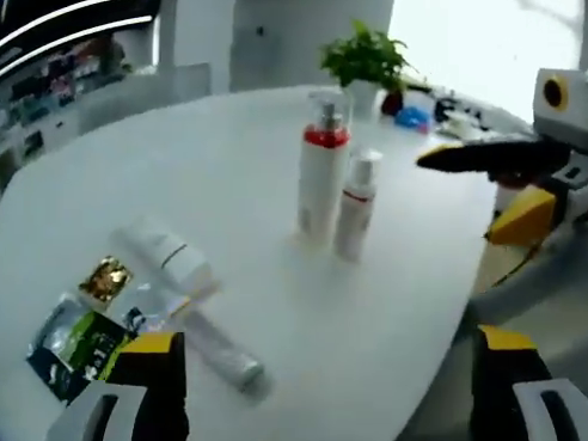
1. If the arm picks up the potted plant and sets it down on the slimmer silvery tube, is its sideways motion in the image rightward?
no
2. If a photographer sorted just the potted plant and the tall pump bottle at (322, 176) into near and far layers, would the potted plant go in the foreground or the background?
the background
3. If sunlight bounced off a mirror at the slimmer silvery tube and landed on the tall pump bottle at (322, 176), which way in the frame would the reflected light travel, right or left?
right
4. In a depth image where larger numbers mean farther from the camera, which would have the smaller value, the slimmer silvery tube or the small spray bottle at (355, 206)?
the slimmer silvery tube
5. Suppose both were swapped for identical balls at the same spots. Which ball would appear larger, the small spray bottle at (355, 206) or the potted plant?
the small spray bottle
